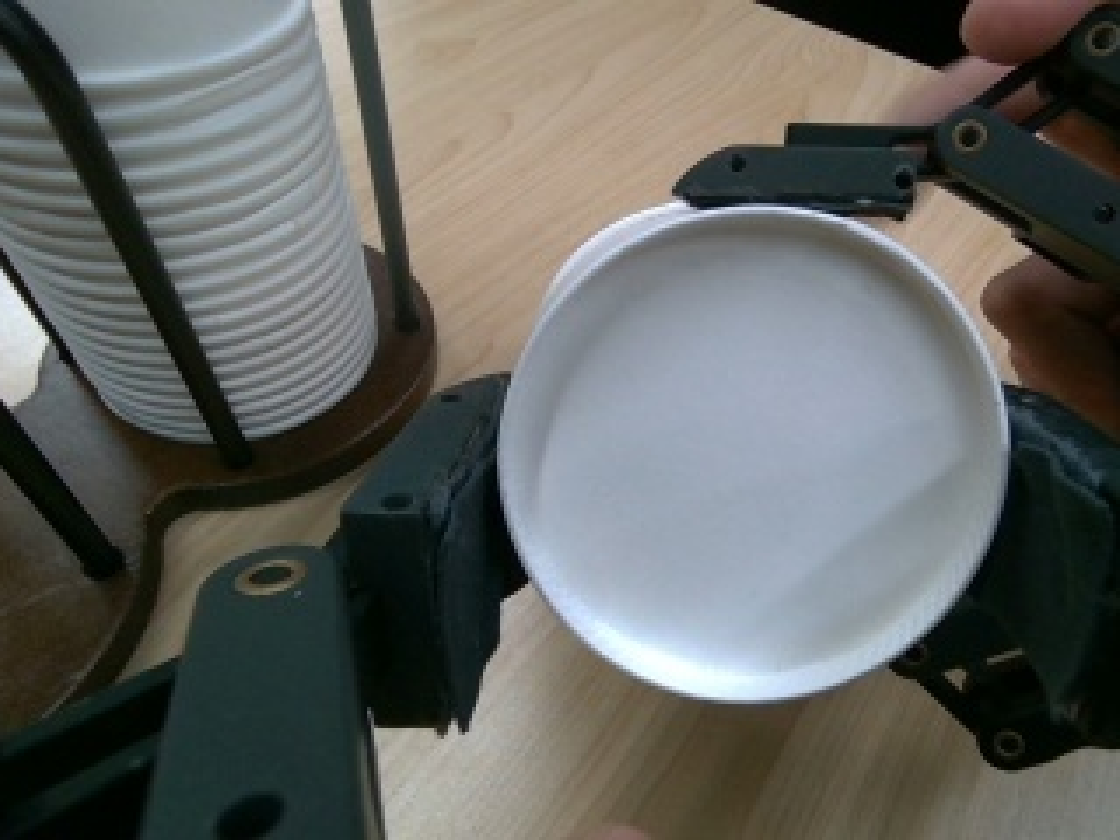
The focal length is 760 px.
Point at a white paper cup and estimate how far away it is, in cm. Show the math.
Position in the image: (754, 446)
Edges: (502, 453), (1006, 453)
Apparent size = 1006 − 502 = 504 px
Real size ≈ 5.7 cm
Distance from the camera = focal length × real size / apparent size = 760 × 5.7 / 504 = 8.6 cm
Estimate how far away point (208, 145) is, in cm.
14.5
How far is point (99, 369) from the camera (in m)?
0.18
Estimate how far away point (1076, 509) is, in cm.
7.8
